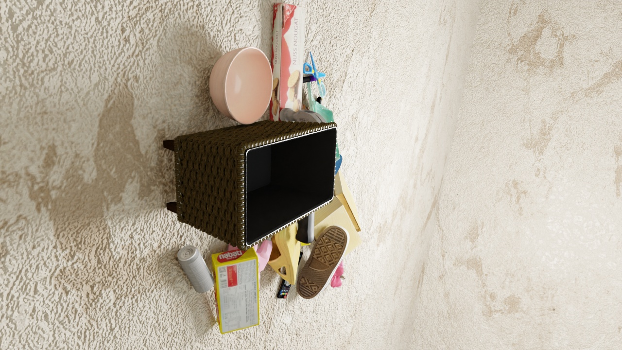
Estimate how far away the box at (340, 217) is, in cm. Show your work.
Opposite edges: (345, 180), (345, 255)
Physical size parallel to the image plane ≈ 23.5 cm
Size in the image = 255 − 180 = 75 px
Focal length ≈ 450 px
Depth = focal length × physical size / size in the image = 450 × 23.5 / 75 = 141.0 cm
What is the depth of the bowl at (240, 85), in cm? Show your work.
Opposite edges: (244, 47), (244, 124)
Physical size parallel to the image plane ≈ 15.2 cm
Size in the image = 124 − 47 = 77 px
Depth = focal length × physical size / size in the image = 450 × 15.2 / 77 = 88.8 cm
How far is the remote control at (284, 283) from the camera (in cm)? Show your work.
Opposite edges: (300, 251), (281, 298)
Physical size parallel to the image plane ≈ 14.3 cm
Size in the image = √((300 − 281)² + (298 − 251)²) = 51 px
Depth = focal length × physical size / size in the image = 450 × 14.3 / 51 = 126.2 cm
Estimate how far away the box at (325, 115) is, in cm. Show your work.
Opposite edges: (307, 92), (340, 157)
Physical size parallel to the image plane ≈ 18.8 cm
Size in the image = √((340 − 307)² + (157 − 92)²) = 73 px
Depth = focal length × physical size / size in the image = 450 × 18.8 / 73 = 115.9 cm
